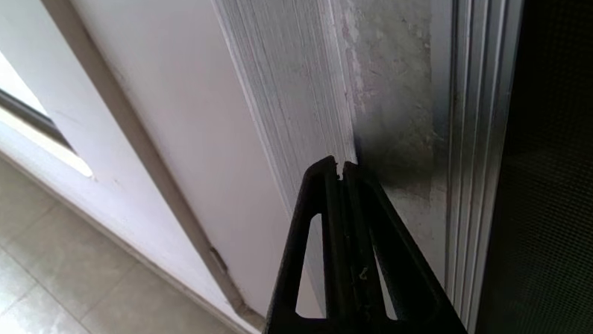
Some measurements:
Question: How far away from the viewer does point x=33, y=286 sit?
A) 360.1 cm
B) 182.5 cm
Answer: B)

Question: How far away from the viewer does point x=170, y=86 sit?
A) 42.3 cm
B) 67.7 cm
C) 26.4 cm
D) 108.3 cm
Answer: B)

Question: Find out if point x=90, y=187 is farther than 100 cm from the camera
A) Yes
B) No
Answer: A)

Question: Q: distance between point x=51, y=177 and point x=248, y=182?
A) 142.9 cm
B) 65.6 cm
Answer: A)

